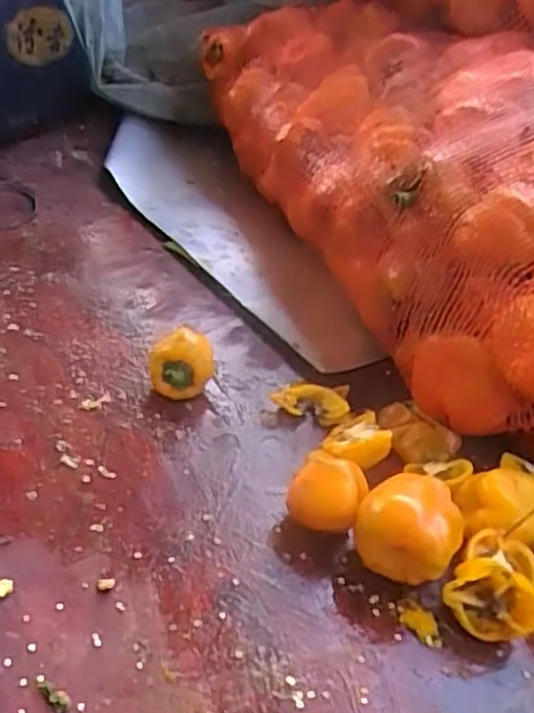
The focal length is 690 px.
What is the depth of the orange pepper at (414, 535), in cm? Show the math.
Edge pixels: (408, 471), (409, 585)
Real size ~ 8.2 cm
Size in the image = sqrt((409 - 408)**2 + (585 - 471)**2) = 114 px
Depth = focal length * real size / size in the image = 690 * 8.2 / 114 = 49.6 cm
